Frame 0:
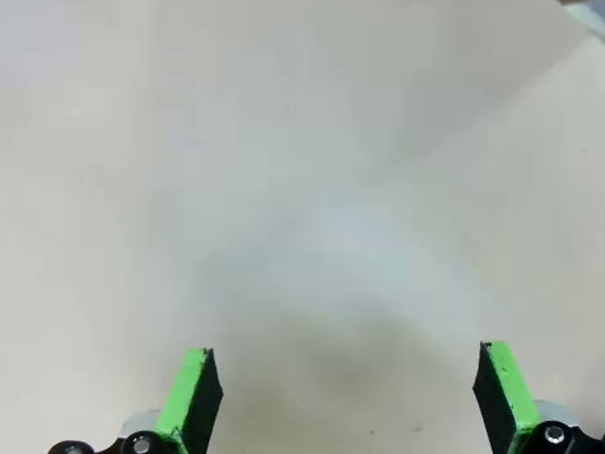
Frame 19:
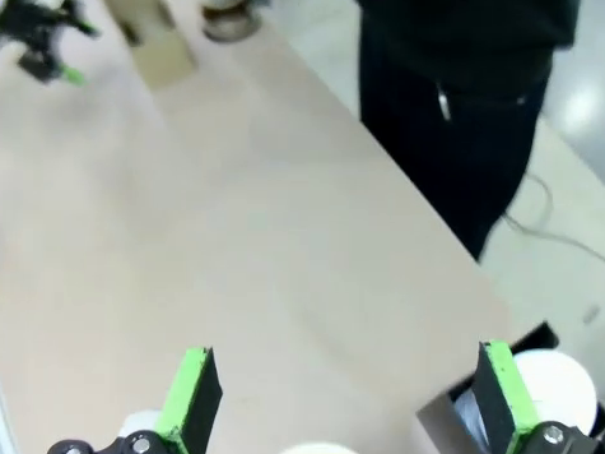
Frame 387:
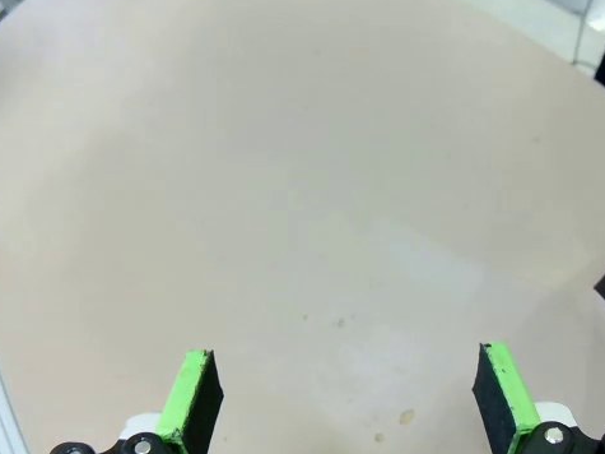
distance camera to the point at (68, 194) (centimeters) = 45.1
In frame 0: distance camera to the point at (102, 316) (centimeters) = 23.8
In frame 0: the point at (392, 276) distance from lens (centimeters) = 25.4
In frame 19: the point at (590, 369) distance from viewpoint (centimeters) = 120.6
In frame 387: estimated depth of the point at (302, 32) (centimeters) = 45.5
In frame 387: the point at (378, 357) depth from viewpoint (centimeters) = 30.1
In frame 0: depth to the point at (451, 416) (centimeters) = 24.7
